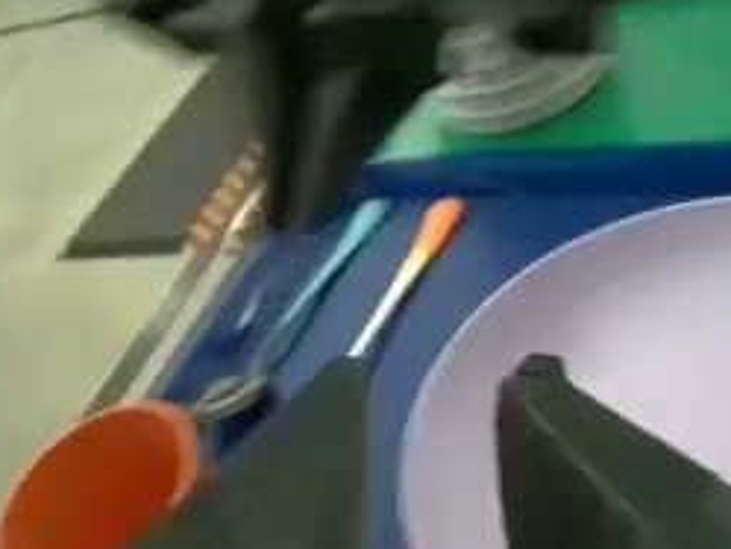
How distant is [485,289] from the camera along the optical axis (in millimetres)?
516

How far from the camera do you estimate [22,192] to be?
3277mm

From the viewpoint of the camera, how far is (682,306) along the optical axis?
43.1 centimetres

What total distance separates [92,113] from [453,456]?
3412 millimetres

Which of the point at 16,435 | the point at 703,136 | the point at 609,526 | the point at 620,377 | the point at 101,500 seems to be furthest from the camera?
the point at 16,435

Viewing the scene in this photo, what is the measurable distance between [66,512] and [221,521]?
329mm

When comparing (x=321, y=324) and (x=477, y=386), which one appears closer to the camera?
(x=477, y=386)

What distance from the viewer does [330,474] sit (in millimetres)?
76

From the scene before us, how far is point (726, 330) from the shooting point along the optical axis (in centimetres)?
41.7

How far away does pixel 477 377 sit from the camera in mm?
424

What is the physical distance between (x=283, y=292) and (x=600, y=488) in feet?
1.68

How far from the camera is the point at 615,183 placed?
527 millimetres

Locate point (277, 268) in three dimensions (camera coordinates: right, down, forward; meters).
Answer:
(-0.056, -0.004, 0.596)

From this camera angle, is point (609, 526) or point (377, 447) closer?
point (609, 526)

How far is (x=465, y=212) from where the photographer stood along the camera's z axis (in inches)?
22.51

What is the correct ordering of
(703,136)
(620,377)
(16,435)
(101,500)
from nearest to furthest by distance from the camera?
(101,500) < (620,377) < (703,136) < (16,435)

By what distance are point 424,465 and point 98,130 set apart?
10.661ft

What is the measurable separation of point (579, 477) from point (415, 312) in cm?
44.6

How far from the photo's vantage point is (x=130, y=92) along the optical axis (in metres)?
3.57

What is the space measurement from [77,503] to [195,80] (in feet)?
10.55

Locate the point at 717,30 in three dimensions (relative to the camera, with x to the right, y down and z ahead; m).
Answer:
(0.230, -0.160, 0.619)

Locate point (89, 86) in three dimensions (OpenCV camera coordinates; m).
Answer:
(-1.115, -0.759, 3.783)

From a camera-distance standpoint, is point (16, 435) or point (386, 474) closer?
point (386, 474)
